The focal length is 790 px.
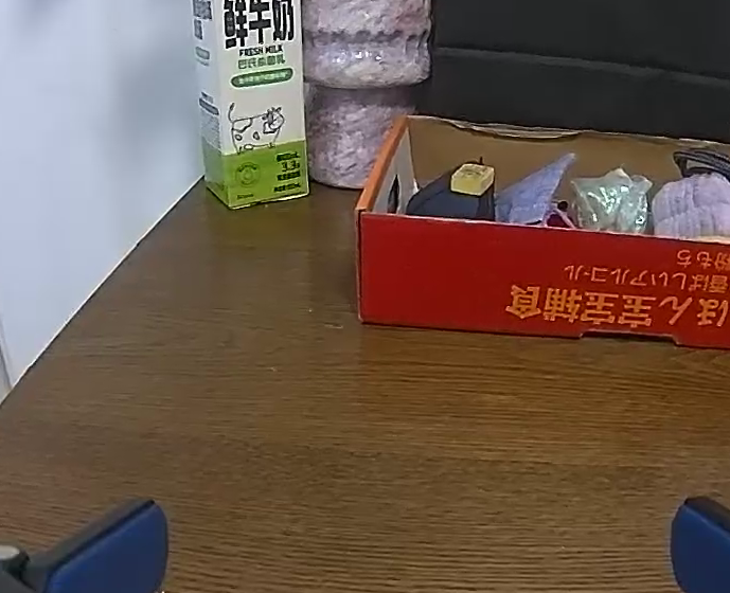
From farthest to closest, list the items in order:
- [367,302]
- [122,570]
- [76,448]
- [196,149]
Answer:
[196,149] > [367,302] > [76,448] > [122,570]

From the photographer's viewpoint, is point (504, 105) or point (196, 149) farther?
point (196, 149)

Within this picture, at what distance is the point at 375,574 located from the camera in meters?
0.297

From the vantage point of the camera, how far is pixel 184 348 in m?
0.451

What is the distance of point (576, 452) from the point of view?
36.4 cm

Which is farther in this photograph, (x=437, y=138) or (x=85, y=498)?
(x=437, y=138)

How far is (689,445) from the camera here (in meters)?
0.364

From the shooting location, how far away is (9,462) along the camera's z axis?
13.99 inches

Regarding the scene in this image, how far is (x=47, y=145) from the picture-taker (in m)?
0.839

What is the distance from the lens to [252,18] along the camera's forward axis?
585mm

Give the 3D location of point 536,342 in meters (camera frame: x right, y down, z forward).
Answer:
(0.099, 0.027, 0.452)

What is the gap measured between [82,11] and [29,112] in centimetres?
13.7

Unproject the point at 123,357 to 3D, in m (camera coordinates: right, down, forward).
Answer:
(-0.140, 0.035, 0.443)

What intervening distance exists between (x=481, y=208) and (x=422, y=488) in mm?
225

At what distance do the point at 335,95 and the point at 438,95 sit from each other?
0.286 ft

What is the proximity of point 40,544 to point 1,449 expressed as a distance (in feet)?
0.258

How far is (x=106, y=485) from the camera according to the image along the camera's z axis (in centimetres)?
34.4

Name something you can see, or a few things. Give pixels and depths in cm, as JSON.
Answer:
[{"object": "bare table", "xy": [426, 409], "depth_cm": 39.9}]
